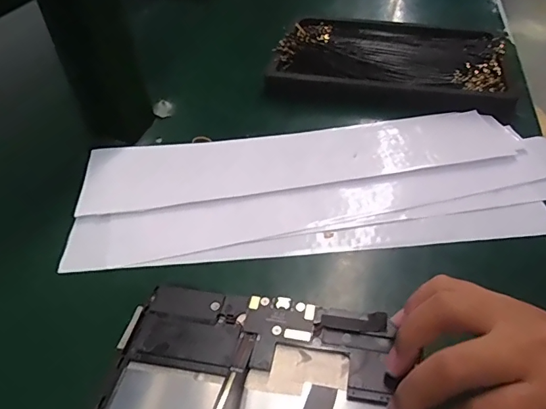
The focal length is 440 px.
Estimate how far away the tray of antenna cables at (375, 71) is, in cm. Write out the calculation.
Opposite edges: (274, 50), (517, 80)
True size ~ 26.6 cm
Size in pixels = sqrt((517 - 274)**2 + (80 - 50)**2) = 245 px
Distance from the camera = focal length * true size / size in pixels = 440 * 26.6 / 245 = 47.8 cm
